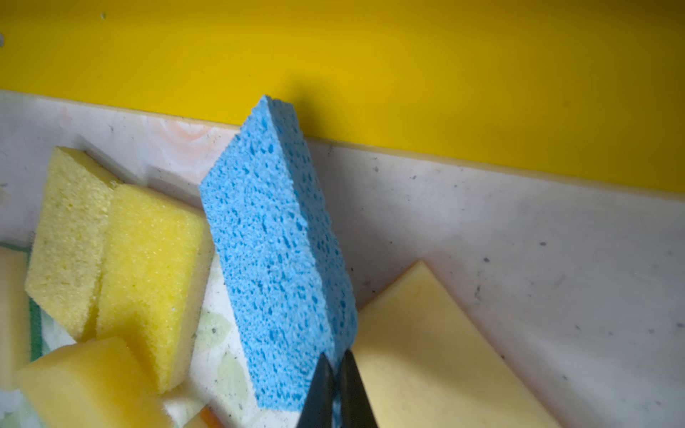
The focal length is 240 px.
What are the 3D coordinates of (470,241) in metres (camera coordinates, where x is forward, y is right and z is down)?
(0.113, 0.063, 0.007)

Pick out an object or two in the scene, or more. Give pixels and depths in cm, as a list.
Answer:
- tan sponge [437, 352]: 10.1 cm
- blue sponge [274, 251]: 9.9 cm

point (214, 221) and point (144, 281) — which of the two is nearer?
point (214, 221)

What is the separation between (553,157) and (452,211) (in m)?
0.040

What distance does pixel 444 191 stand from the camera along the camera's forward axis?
114mm

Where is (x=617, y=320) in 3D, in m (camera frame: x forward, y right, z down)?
(0.099, 0.117, 0.036)

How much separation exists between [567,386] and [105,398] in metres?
0.235

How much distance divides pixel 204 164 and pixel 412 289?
0.475 ft

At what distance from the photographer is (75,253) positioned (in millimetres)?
180

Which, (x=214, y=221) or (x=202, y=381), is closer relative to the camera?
(x=214, y=221)

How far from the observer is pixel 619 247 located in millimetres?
97

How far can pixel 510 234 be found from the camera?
0.354 feet

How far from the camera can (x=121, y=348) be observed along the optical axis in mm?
148

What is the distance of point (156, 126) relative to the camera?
16.7 centimetres

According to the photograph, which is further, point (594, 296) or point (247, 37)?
point (247, 37)

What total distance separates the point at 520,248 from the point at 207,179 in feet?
0.505

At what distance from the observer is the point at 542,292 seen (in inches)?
4.17

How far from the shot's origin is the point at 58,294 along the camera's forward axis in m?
0.190
